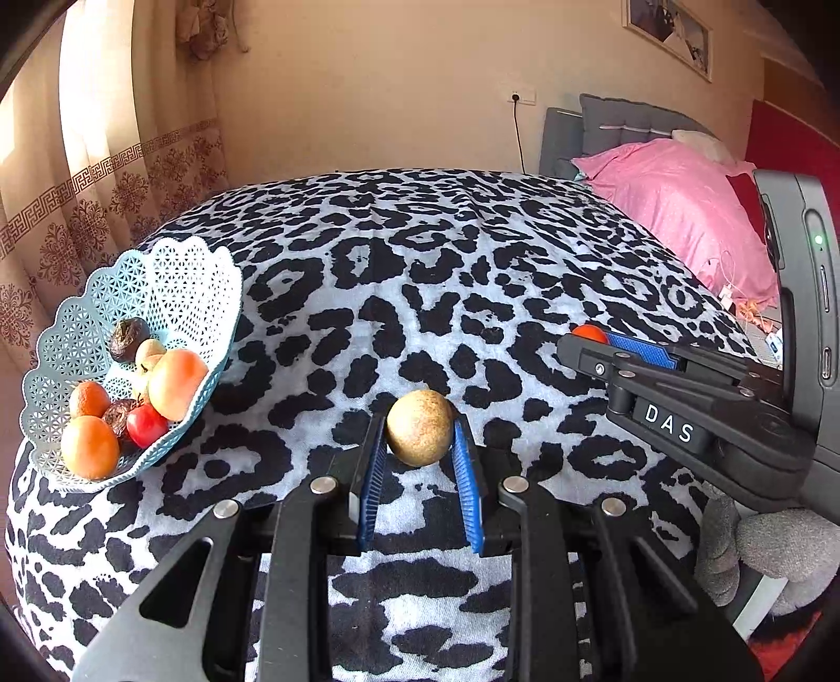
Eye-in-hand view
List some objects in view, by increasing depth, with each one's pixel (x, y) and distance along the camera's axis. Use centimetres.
- orange fruit: [172, 383], 13.4 cm
- red tomato: [591, 332], 16.7 cm
- gray upholstered headboard: [604, 124], 117.3 cm

